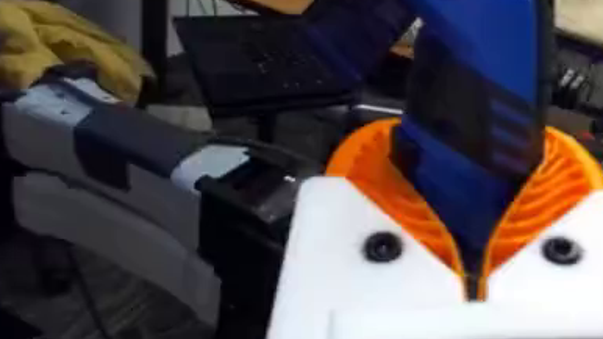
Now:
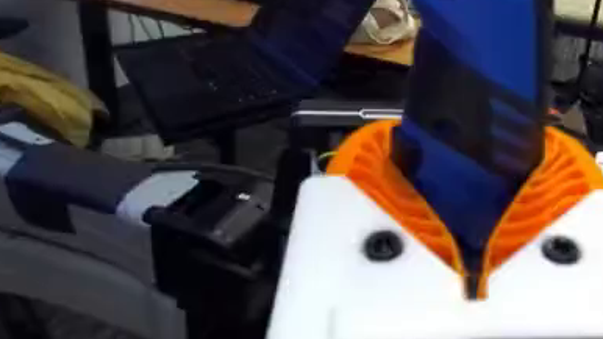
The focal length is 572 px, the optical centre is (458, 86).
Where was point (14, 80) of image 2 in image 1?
[76, 37]
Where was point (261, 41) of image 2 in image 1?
[311, 30]
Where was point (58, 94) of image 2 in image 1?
[113, 56]
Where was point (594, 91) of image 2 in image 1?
out of view
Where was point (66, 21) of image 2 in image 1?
out of view
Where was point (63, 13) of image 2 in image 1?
out of view
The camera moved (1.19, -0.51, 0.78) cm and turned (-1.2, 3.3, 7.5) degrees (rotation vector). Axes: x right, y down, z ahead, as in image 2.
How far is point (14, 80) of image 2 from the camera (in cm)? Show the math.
In image 1: (76, 37)
Lens distortion: small
With the camera's turn undone = (76, 37) rotated by (1.2, -3.3, -7.5) degrees = (22, 77)
Parallax in x = 22 - 14 = 8 px, too small to triangulate
Depth by eye ≈ 141.1 cm
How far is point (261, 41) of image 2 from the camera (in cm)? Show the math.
In image 1: (311, 30)
Lens distortion: small
With the camera's turn undone = (311, 30) rotated by (1.2, -3.3, -7.5) degrees = (268, 39)
Parallax in x = 268 - 261 = 7 px, too small to triangulate
Depth by eye ≈ 105.9 cm
